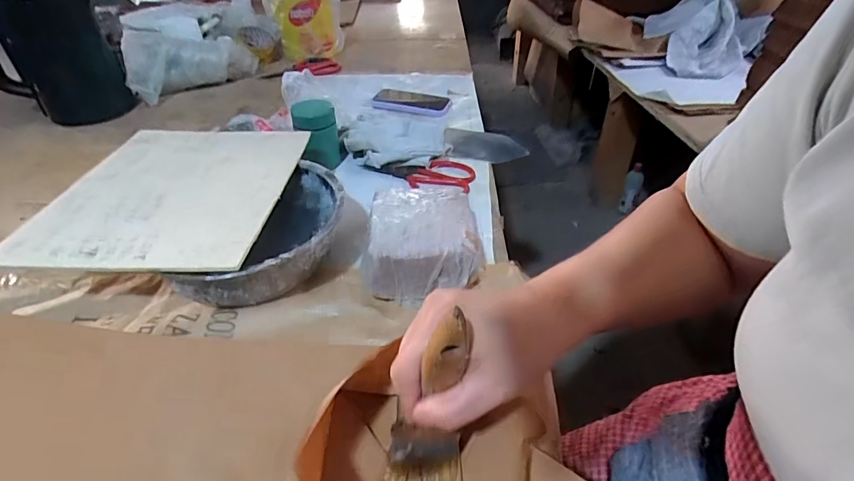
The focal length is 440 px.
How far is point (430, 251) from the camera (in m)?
0.467
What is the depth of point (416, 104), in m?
0.865
